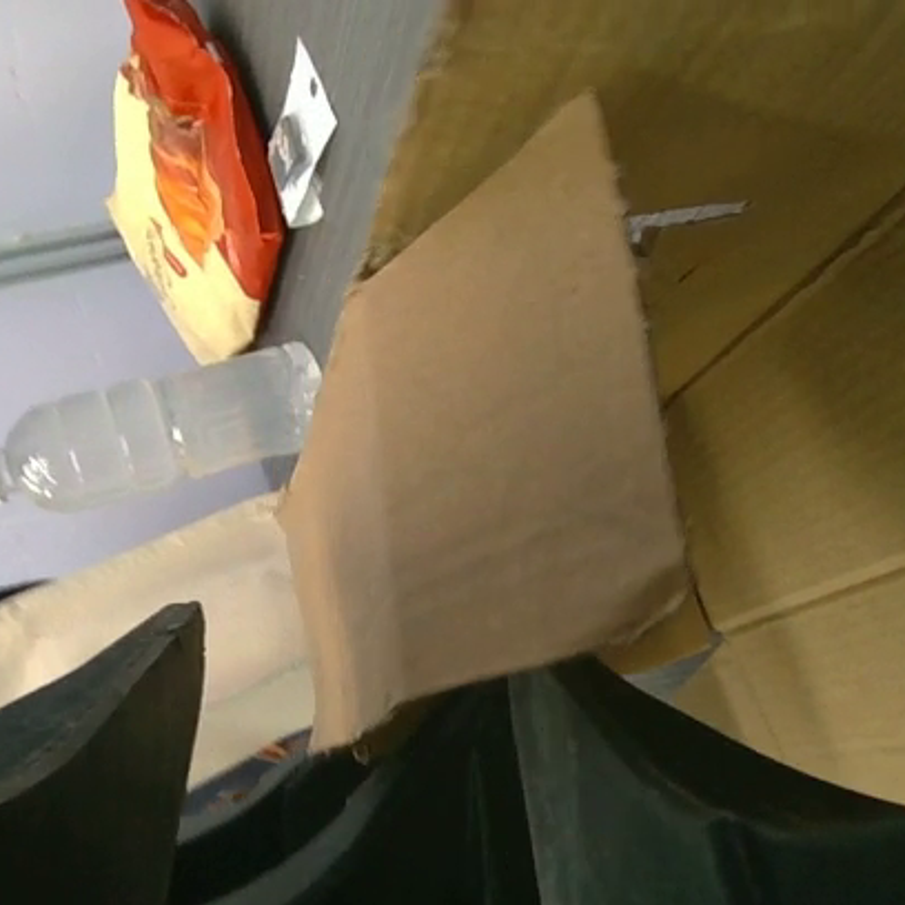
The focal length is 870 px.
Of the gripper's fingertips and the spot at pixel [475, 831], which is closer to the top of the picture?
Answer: the gripper's fingertips
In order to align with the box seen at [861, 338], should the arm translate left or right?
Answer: right
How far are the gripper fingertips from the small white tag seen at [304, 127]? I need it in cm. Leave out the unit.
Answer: 32.2
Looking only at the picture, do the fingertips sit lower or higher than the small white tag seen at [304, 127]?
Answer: lower
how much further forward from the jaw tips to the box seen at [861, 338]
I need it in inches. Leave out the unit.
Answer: 2.0
